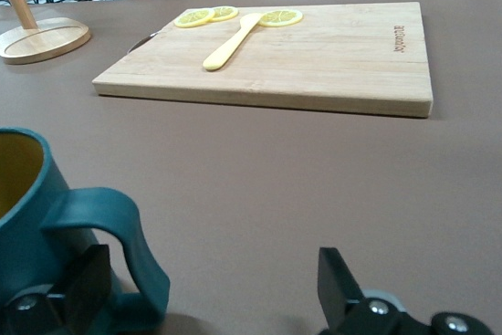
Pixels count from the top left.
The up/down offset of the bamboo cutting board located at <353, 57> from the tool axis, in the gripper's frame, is 11.8 cm up.
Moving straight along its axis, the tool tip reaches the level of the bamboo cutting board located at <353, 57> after 18.8 cm.
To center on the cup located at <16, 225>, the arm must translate left.
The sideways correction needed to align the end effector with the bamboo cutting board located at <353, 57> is 12.2 cm right.
